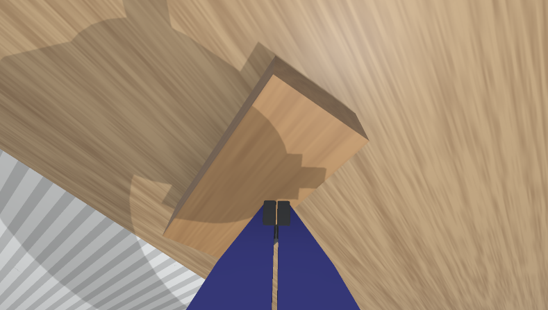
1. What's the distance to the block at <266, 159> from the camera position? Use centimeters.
13 centimeters
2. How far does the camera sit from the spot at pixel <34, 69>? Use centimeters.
13 centimeters
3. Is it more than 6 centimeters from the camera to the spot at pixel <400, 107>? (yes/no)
Yes
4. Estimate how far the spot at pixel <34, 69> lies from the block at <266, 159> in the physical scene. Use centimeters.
13 centimeters
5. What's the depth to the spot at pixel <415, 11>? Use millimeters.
111 millimeters
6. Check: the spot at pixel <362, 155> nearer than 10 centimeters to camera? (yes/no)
No
